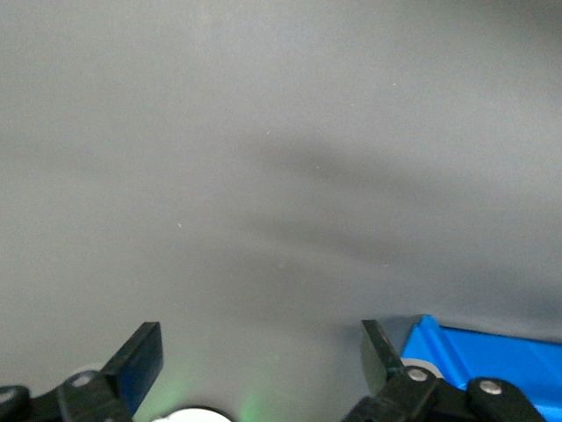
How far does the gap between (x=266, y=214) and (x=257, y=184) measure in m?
0.047

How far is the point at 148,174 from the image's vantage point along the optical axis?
460 mm

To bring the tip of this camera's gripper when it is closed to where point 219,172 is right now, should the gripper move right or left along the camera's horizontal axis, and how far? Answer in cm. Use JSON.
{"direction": "left", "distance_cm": 7.6}

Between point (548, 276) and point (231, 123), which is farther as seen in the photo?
point (548, 276)

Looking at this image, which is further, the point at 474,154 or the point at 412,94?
the point at 474,154

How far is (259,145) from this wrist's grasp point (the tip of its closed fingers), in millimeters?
317

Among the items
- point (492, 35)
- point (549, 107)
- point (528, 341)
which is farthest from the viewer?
point (528, 341)

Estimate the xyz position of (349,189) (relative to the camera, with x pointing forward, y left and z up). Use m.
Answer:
(0.465, -0.089, 0.035)

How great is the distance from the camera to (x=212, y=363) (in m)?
0.601

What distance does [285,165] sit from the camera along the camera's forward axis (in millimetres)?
453

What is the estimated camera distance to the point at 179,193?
1.545ft

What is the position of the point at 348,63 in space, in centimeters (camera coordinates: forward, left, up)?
(40.0, -7.6, 17.8)

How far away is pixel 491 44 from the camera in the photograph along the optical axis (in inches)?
15.32

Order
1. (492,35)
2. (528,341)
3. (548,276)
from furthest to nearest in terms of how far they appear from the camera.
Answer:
(528,341) > (548,276) > (492,35)

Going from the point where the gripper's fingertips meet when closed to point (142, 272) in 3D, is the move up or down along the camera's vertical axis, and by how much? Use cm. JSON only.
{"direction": "down", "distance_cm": 2.6}

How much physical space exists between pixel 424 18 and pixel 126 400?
1.451 feet

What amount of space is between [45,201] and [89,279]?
135 millimetres

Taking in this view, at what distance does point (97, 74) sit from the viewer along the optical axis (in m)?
0.408

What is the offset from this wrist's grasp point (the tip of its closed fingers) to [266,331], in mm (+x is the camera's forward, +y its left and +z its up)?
(405, 18, -134)

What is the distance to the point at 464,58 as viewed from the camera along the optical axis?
1.297ft

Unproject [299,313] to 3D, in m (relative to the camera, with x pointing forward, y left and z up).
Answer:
(0.552, -0.025, -0.160)

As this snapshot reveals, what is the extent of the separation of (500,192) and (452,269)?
131 millimetres

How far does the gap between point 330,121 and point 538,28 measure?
25.1cm

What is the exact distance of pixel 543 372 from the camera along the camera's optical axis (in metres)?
0.501

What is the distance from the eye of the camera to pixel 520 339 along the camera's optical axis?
22.34 inches

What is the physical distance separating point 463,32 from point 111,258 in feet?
1.822
